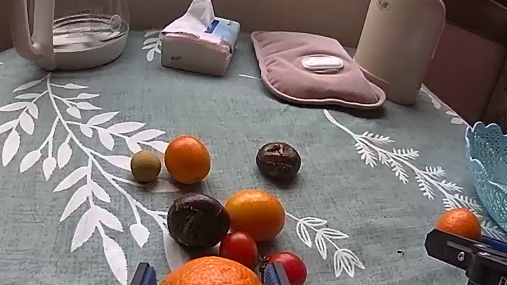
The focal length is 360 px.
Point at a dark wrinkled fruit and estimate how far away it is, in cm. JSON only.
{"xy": [199, 220], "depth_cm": 22.9}
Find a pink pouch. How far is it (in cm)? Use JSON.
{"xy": [305, 69], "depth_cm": 45.6}
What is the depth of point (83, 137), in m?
0.329
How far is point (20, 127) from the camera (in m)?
0.325
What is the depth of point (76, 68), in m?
0.455
